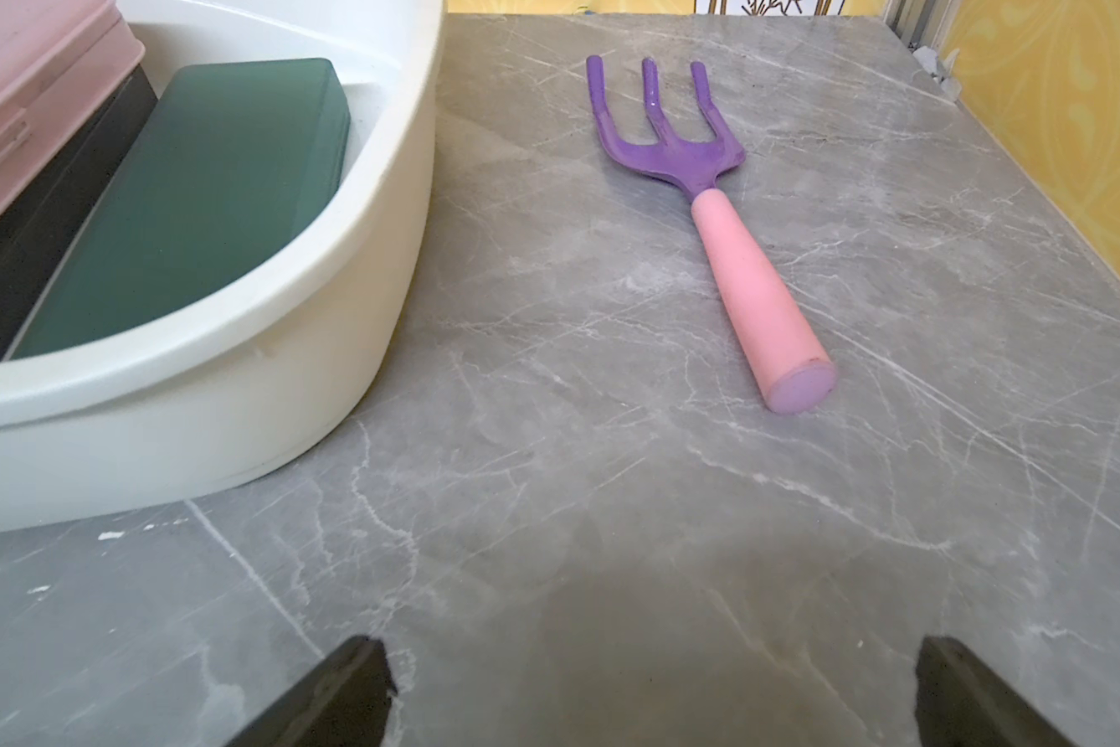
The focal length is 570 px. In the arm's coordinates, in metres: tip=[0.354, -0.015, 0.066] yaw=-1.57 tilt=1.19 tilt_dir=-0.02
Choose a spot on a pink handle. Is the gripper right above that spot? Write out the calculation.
Pink handle: at (789, 364)
Where the gripper would land: (622, 740)
Error right in the image ≈ 0.053 m
Error up in the image ≈ 0.097 m
Image right, in the arm's axes = (cos(yaw), sin(yaw)) = (cos(-1.57), sin(-1.57)) = (0.001, -1.000)
Image up, in the arm's axes = (-sin(yaw), cos(yaw)) = (1.000, 0.001)
Move = error right × image right + error up × image up = 0.053 × (0.001, -1.000) + 0.097 × (1.000, 0.001) = (0.097, -0.053) m
Goal = tip + move = (0.354, -0.015) + (0.097, -0.053) = (0.451, -0.068) m
Length of the move = √(0.097² + (-0.053)²) = 0.111 m
Lined up (within 0.02 m)? 0.111 ≥ 0.02, so no
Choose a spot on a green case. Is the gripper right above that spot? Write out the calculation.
Green case: at (226, 176)
Where the gripper would land: (622, 740)
Error right in the image ≈ -0.160 m
Error up in the image ≈ 0.164 m
Image right, in the arm's axes = (cos(yaw), sin(yaw)) = (cos(-1.57), sin(-1.57)) = (0.001, -1.000)
Image up, in the arm's axes = (-sin(yaw), cos(yaw)) = (1.000, 0.001)
Move = error right × image right + error up × image up = -0.160 × (0.001, -1.000) + 0.164 × (1.000, 0.001) = (0.164, 0.160) m
Goal = tip + move = (0.354, -0.015) + (0.164, 0.160) = (0.518, 0.145) m
Length of the move = √(0.164² + 0.160²) = 0.229 m
Lined up (within 0.02 m)? 0.229 ≥ 0.02, so no
